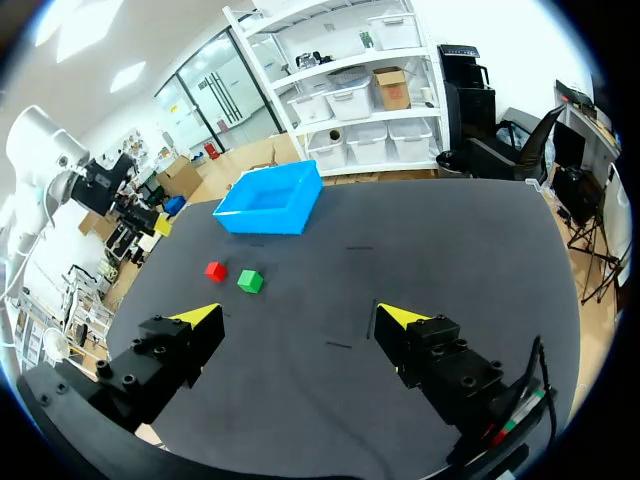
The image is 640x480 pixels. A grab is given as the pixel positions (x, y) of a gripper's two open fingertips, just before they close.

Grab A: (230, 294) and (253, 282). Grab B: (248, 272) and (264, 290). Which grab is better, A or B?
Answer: B

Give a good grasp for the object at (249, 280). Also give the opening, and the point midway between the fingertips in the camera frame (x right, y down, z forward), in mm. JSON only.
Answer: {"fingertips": [[241, 290], [265, 275]], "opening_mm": 54, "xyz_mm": [-99, 90, 367]}

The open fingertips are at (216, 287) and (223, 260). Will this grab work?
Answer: Yes

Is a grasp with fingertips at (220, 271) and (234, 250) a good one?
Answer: No

